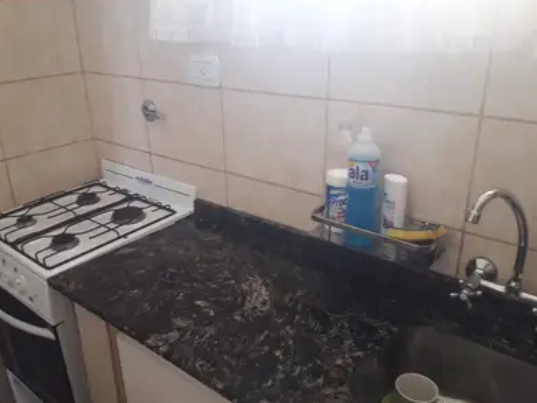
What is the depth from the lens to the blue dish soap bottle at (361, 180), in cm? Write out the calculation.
Edges: (365, 126), (361, 248)
Real size across the line of sight: about 27.8 cm
Size in the image = sqrt((365 - 361)^2 + (248 - 126)^2) = 122 px
Focal length: about 490 px
Depth = focal length * real size / size in the image = 490 * 27.8 / 122 = 111.7 cm
